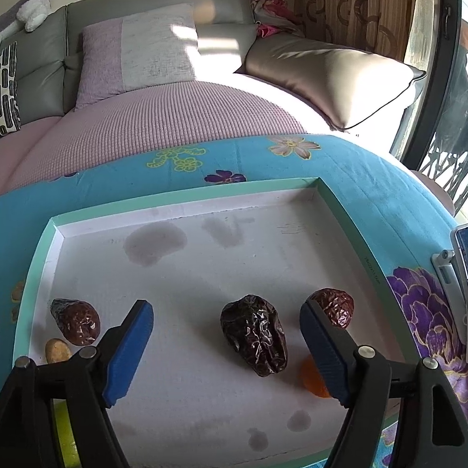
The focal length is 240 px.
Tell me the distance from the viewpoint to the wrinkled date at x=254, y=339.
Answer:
Approximately 13.9 centimetres.
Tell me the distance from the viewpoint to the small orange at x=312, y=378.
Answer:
Approximately 12.7 centimetres.
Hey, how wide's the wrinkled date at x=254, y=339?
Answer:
Approximately 3.5 centimetres.
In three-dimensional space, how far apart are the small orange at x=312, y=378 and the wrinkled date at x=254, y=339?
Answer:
Approximately 4.6 centimetres.
